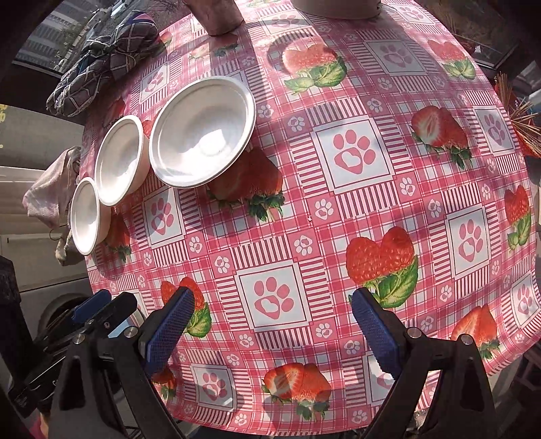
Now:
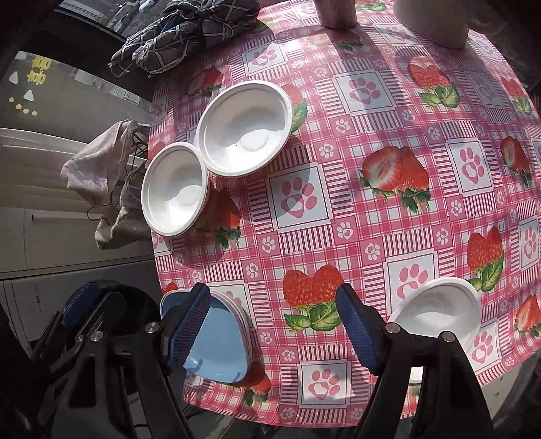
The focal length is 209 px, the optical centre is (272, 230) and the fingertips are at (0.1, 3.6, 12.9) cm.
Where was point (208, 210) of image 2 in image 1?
[112, 231]
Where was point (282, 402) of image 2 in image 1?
[186, 398]
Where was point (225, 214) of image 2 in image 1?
[121, 234]
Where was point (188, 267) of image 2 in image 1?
[107, 279]
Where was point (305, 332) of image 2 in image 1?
[185, 337]
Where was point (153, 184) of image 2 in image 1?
[78, 211]
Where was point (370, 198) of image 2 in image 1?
[216, 211]
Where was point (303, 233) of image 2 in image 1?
[166, 249]
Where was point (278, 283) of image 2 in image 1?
[158, 292]
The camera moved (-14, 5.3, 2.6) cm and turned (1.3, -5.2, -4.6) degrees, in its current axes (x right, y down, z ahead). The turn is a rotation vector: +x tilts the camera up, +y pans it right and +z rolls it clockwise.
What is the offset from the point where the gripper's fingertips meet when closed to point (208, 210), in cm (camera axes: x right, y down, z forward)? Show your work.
Same point in image 1: (112, 231)
Lens distortion: too large to triangulate
Depth ≈ 27.3 cm
Right of the camera ≈ -8.7 cm
Down from the camera ≈ -2.7 cm
Offset = (right, down, depth) - fingertips = (-8.7, -2.7, 27.3) - (0.1, 3.6, 12.9) = (-8.8, -6.3, 14.4) cm
Between the fingers? no
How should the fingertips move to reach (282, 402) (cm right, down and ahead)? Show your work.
Same point in image 1: (186, 398)
Lens distortion: too large to triangulate
Depth ≈ 22.7 cm
Right of the camera ≈ 1.4 cm
Down from the camera ≈ 25.1 cm
Offset = (right, down, depth) - fingertips = (1.4, 25.1, 22.7) - (0.1, 3.6, 12.9) = (1.3, 21.5, 9.8) cm
Between the fingers? no
